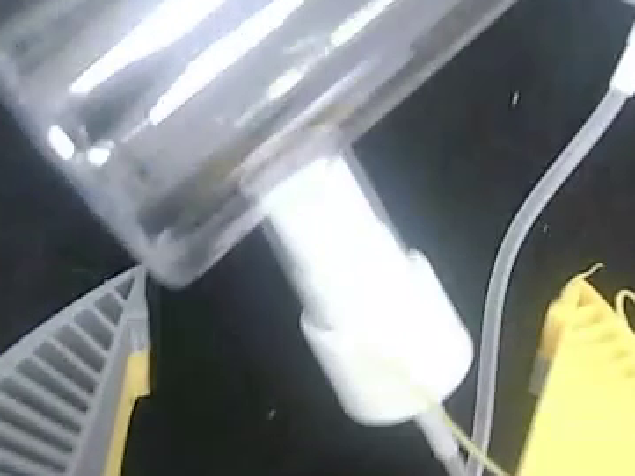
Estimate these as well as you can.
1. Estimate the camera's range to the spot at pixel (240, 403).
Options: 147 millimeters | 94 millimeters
147 millimeters
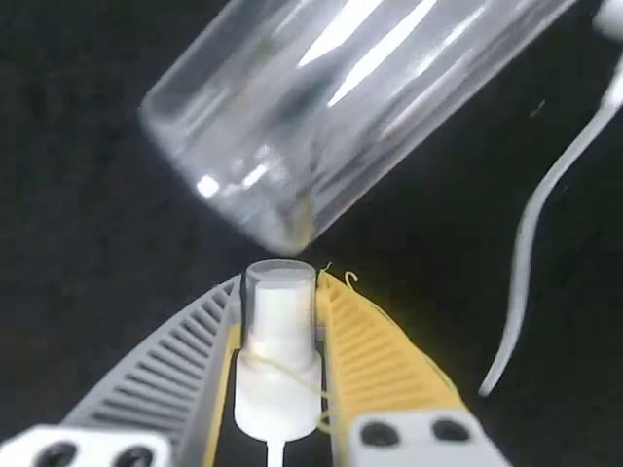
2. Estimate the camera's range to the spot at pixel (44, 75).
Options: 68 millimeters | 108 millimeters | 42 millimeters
108 millimeters
